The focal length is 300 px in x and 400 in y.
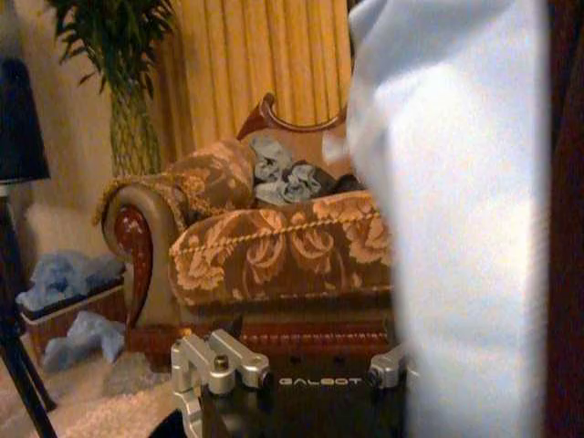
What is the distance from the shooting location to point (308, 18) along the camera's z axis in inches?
89.54

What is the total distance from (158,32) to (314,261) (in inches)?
75.98

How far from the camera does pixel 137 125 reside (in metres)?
2.15

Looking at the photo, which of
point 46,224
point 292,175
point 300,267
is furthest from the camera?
point 46,224

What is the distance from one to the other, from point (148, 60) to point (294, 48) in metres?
1.10

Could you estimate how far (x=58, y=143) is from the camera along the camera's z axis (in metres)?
2.20

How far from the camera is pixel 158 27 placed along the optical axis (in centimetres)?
209.2

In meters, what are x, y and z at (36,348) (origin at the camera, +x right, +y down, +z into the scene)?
(-1.217, 0.434, 1.392)

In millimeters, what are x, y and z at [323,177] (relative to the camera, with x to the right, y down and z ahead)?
(153, -192, 1589)

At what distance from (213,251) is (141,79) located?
1.62 meters

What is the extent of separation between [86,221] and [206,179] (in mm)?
1802

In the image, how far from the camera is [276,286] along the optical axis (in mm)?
944

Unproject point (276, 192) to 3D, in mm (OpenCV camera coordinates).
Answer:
(-92, -119, 1456)

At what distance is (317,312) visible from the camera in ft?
3.36

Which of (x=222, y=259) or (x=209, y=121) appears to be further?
(x=209, y=121)

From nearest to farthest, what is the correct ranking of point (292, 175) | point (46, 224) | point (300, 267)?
1. point (300, 267)
2. point (292, 175)
3. point (46, 224)

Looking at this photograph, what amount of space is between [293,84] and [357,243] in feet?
5.91

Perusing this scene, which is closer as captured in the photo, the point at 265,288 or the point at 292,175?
the point at 265,288

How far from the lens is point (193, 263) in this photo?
102.1cm

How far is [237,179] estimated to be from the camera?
126.1cm

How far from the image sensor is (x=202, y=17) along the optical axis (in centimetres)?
246.7

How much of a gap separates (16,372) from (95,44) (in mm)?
1858
